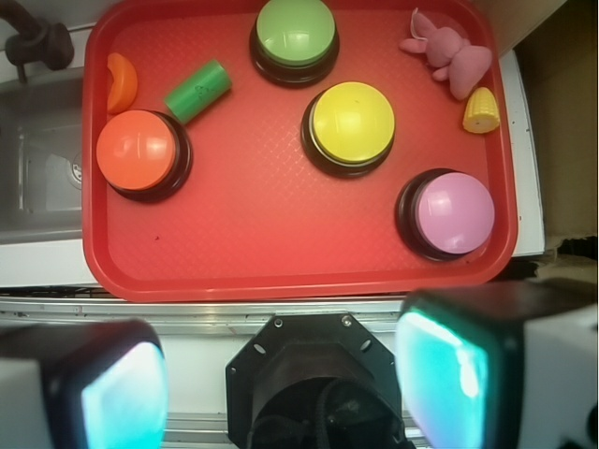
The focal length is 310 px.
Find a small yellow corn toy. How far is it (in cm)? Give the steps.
Pixel: (482, 111)
Opposite edges: (481, 87), (481, 134)
Apparent span = 134 − 87 = 47 px
Physical span ≈ 4.6 cm
Depth = focal length × physical span ÷ apparent span = 310 × 4.6 ÷ 47 = 30.3 cm
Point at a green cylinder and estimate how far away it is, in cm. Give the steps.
Pixel: (197, 91)
Opposite edges: (171, 113), (225, 70)
Apparent span = √((225 − 171)² + (113 − 70)²) = 69 px
Physical span ≈ 6.3 cm
Depth = focal length × physical span ÷ apparent span = 310 × 6.3 ÷ 69 = 28.3 cm
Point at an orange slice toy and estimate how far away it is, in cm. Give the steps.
Pixel: (120, 81)
Opposite edges: (110, 84), (138, 84)
Apparent span = 138 − 110 = 28 px
Physical span ≈ 2.6 cm
Depth = focal length × physical span ÷ apparent span = 310 × 2.6 ÷ 28 = 28.8 cm
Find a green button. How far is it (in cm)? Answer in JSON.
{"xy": [295, 38], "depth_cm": 26.9}
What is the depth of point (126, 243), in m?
0.291
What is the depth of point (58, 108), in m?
0.302
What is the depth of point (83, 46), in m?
0.300
